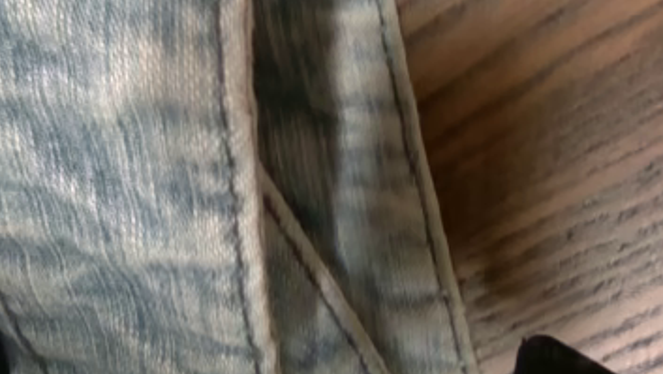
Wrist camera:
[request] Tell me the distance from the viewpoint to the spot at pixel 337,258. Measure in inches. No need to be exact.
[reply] approximately 5 inches
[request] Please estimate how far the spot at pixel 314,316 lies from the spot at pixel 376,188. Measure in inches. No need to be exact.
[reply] approximately 1 inch
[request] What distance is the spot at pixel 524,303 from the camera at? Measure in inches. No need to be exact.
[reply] approximately 5 inches
